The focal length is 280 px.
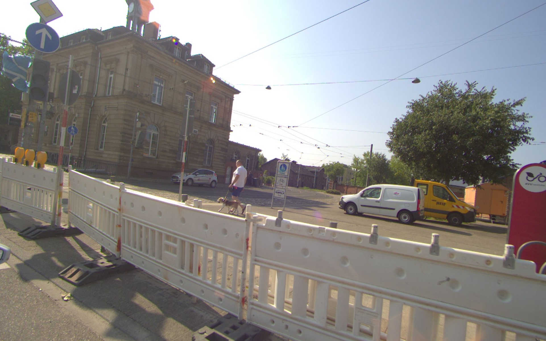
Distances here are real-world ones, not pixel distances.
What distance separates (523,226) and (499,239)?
897cm

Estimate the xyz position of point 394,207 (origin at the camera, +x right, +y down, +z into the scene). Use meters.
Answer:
(5.89, 1.40, 13.81)

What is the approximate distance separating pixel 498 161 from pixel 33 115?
4255 cm

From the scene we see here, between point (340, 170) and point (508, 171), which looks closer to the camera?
point (508, 171)

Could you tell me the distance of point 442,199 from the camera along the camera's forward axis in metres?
16.0

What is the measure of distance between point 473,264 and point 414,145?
13223 millimetres

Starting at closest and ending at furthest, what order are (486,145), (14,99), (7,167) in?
(7,167) < (486,145) < (14,99)

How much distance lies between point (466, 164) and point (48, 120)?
36.0m

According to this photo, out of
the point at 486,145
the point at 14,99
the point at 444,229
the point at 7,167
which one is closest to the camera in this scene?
the point at 7,167

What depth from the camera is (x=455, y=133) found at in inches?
736

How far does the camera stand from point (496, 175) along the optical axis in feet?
53.1

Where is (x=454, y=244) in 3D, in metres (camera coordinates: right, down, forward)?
(5.66, 2.01, 8.84)

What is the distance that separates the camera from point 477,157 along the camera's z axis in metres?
17.2

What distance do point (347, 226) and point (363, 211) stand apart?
5.28m

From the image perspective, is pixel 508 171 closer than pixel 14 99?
Yes

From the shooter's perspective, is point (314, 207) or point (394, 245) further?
point (314, 207)

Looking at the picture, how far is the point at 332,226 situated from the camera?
9.27 meters

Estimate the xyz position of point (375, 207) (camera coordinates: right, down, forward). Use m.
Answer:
(5.17, 1.41, 14.30)

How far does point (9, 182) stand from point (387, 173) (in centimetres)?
4421

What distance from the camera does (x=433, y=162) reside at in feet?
57.9

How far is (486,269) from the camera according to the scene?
592 centimetres

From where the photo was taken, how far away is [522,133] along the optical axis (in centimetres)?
1659

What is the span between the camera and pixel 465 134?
52.1 ft
